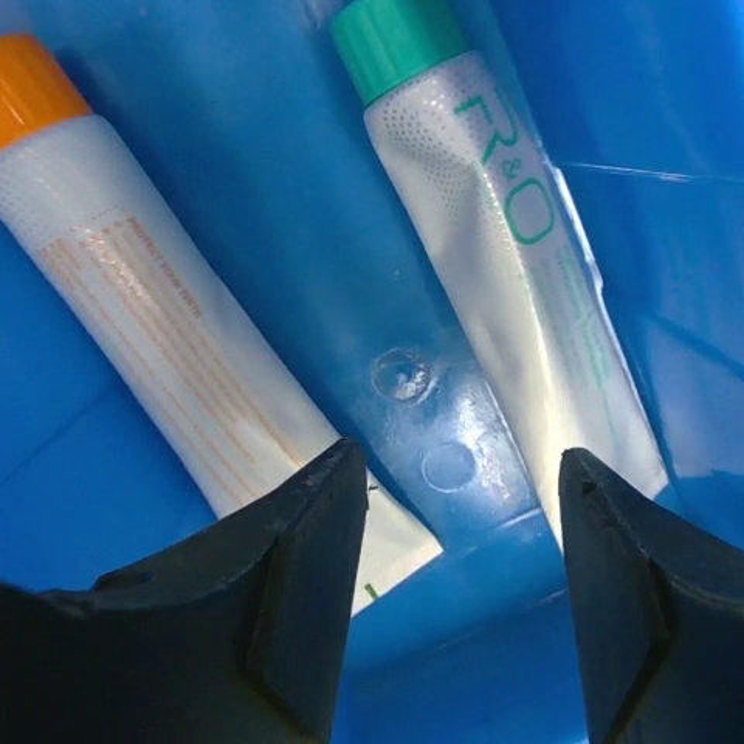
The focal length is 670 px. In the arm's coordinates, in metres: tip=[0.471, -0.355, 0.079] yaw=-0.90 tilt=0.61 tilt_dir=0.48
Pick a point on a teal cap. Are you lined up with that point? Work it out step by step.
Teal cap: at (399, 42)
Where the gripper would land, going straight down: (439, 392)
Gap right in the image ≈ -0.011 m
Gap up in the image ≈ 0.089 m
Image right, in the arm's axes = (cos(yaw), sin(yaw)) = (cos(-0.90), sin(-0.90)) = (0.622, -0.783)
Image up, in the arm's axes = (-sin(yaw), cos(yaw)) = (0.783, 0.622)
Move = gap right × image right + gap up × image up = -0.011 × (0.622, -0.783) + 0.089 × (0.783, 0.622) = (0.063, 0.064) m
Target = tip + move = (0.471, -0.355) + (0.063, 0.064) = (0.534, -0.291) m
Length of the move = √(0.063² + 0.064²) = 0.090 m
Lined up (within 0.02 m)? 0.090 ≥ 0.02, so no
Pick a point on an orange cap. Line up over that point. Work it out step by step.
Orange cap: at (5, 96)
Where the gripper would land, going straight down: (439, 392)
Gap right in the image ≈ -0.091 m
Gap up in the image ≈ 0.076 m
Image right, in the arm's axes = (cos(yaw), sin(yaw)) = (cos(-0.90), sin(-0.90)) = (0.622, -0.783)
Image up, in the arm's axes = (-sin(yaw), cos(yaw)) = (0.783, 0.622)
Move = gap right × image right + gap up × image up = -0.091 × (0.622, -0.783) + 0.076 × (0.783, 0.622) = (0.003, 0.119) m
Target = tip + move = (0.471, -0.355) + (0.003, 0.119) = (0.474, -0.236) m
Length of the move = √(0.003² + 0.119²) = 0.119 m
Lined up already (within 0.02 m)? 0.119 ≥ 0.02, so no
